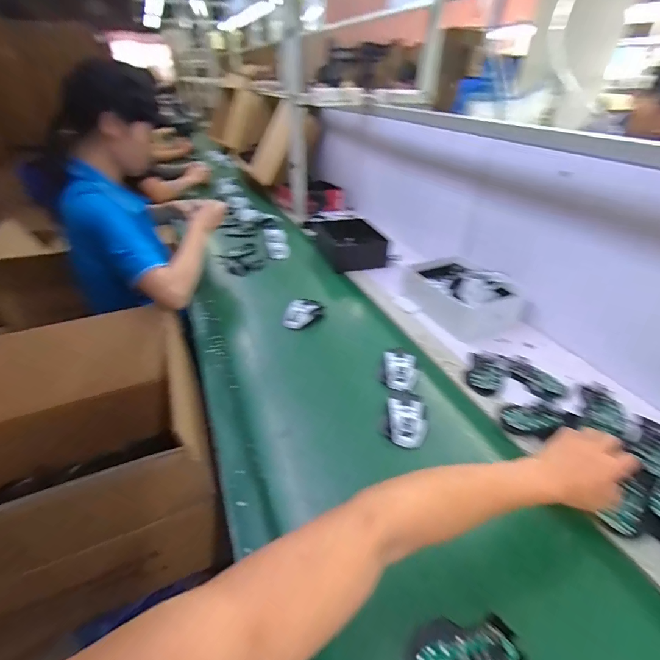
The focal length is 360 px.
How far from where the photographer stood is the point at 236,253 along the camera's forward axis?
1154mm

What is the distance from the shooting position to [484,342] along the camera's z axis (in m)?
0.82

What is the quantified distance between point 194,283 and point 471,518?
2.408ft

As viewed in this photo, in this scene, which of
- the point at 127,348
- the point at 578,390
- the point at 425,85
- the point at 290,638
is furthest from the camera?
the point at 425,85

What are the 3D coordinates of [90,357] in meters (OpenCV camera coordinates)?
(-0.779, 0.088, 1.172)

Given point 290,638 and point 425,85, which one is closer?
point 290,638

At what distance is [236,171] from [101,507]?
6.001ft

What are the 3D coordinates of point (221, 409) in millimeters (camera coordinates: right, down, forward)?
(-190, 139, 630)

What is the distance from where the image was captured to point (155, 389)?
796mm

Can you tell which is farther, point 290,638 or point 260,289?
point 260,289

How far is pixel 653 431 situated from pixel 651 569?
0.27 m

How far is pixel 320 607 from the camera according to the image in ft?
0.83

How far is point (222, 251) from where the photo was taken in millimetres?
1362

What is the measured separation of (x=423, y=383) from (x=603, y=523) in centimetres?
32.5

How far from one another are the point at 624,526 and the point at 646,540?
0.088ft

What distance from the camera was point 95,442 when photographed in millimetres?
760

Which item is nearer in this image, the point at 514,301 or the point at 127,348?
the point at 514,301

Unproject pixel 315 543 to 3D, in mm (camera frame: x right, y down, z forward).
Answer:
(-11, 168, 284)

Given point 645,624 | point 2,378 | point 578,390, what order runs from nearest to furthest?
point 645,624
point 578,390
point 2,378

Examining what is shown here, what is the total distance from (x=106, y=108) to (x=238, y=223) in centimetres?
56.2

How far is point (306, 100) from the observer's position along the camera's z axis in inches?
50.33

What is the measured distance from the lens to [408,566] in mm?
489

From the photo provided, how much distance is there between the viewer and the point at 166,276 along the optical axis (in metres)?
0.79
